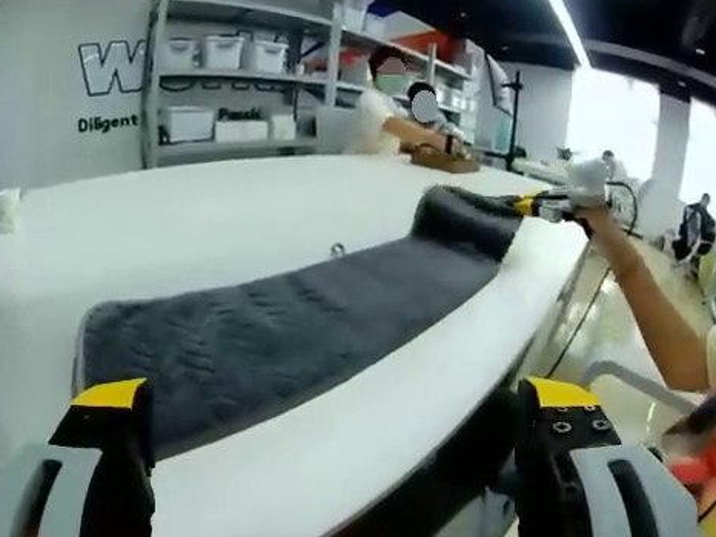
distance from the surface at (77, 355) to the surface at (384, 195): 0.78 meters
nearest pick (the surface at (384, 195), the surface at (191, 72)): the surface at (384, 195)
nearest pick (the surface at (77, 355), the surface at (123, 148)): the surface at (77, 355)
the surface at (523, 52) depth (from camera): 4.40 meters
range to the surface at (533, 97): 4.81 meters
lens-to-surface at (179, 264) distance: 0.39 meters
